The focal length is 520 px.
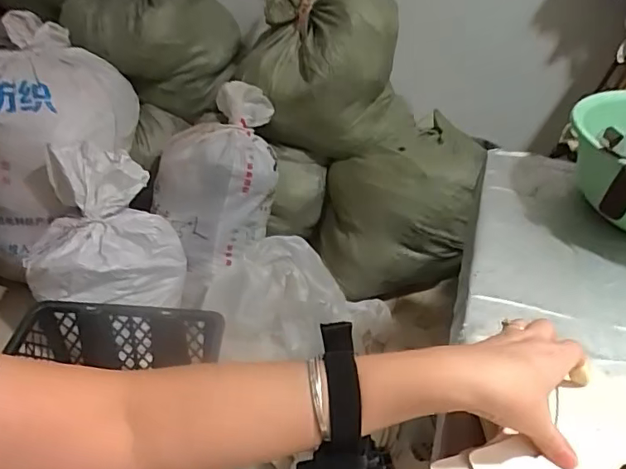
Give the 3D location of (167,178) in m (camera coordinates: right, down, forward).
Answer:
(-0.409, -0.156, 1.469)

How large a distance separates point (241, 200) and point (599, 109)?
0.869 meters

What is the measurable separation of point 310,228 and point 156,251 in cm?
50.3

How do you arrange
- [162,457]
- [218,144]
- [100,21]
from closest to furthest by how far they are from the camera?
[162,457]
[218,144]
[100,21]

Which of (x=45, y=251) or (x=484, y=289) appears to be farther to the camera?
(x=45, y=251)

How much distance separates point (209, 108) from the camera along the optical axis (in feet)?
5.578

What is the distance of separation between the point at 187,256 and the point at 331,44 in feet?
2.233

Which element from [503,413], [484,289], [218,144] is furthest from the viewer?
[218,144]

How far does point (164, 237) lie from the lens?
135.8 centimetres

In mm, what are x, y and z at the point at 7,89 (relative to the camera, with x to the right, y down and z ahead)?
(-754, -356, 1300)

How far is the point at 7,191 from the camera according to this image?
136.9 cm

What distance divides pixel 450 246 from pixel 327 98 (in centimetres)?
52.1

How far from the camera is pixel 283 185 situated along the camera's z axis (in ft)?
5.254

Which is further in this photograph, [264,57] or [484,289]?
[264,57]

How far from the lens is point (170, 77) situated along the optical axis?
162.4 centimetres

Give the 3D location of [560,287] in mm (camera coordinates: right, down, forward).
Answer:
(291, 63, 614)

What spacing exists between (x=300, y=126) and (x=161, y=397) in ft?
3.992

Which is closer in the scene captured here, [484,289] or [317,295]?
[484,289]

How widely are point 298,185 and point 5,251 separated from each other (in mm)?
850

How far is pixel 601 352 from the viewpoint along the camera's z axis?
539 millimetres

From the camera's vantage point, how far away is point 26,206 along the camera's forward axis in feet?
4.502

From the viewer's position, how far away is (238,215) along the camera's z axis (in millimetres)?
1418

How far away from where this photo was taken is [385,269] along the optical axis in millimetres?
1469
